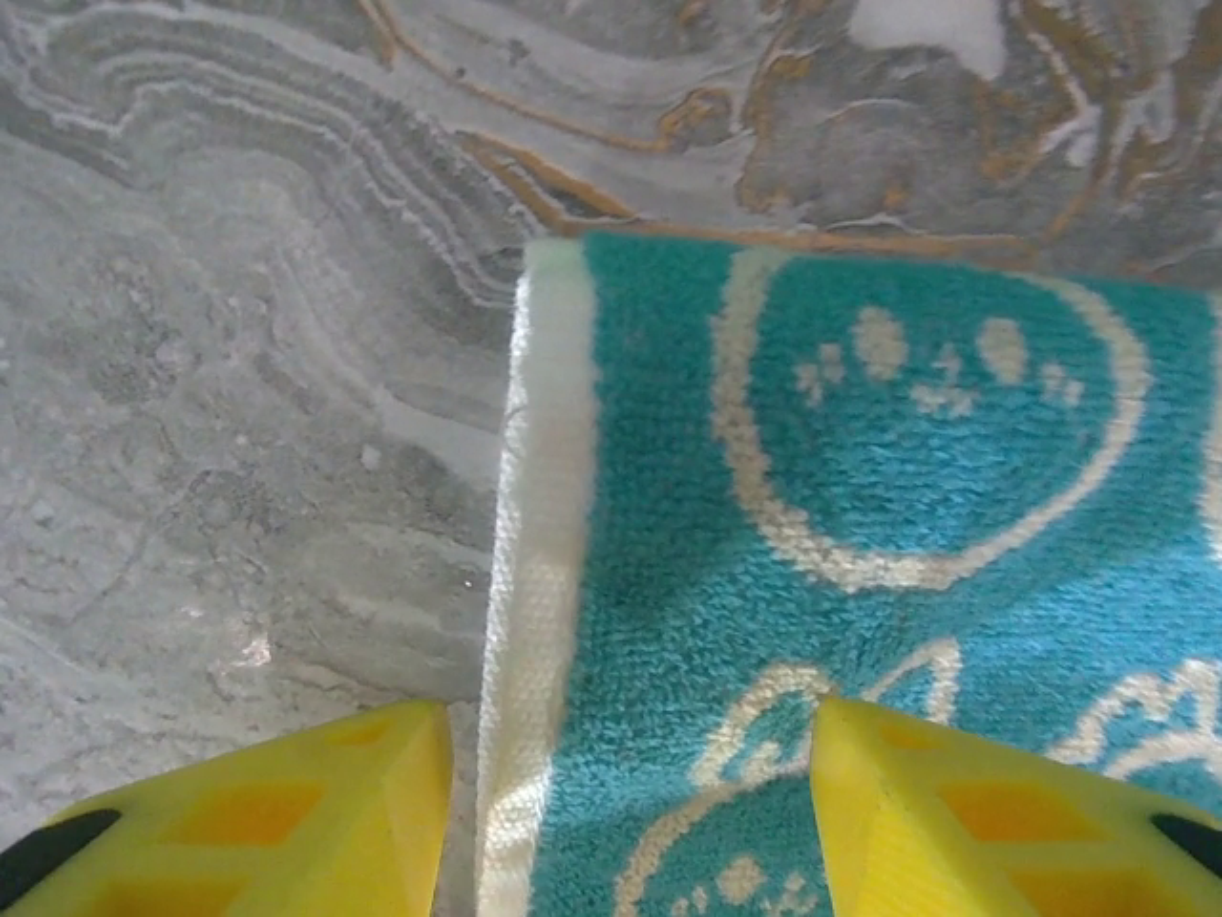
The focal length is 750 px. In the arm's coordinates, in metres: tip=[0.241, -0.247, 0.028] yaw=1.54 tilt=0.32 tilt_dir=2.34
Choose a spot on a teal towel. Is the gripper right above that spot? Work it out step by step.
Teal towel: at (919, 488)
Going straight down, the gripper lands at: (628, 734)
Offset right in the image ≈ 0.036 m
Offset up in the image ≈ 0.031 m
Image right, in the arm's axes = (cos(yaw), sin(yaw)) = (cos(1.54), sin(1.54)) = (0.031, 1.000)
Image up, in the arm's axes = (-sin(yaw), cos(yaw)) = (-1.000, 0.031)
Move = offset right · image right + offset up · image up = 0.036 · (0.031, 1.000) + 0.031 · (-1.000, 0.031) = (-0.030, 0.037) m
Goal = tip + move = (0.241, -0.247) + (-0.030, 0.037) = (0.211, -0.210) m
Length of the move = √((-0.030)² + 0.037²) = 0.048 m
Lined up (within 0.02 m)? 0.048 ≥ 0.02, so no
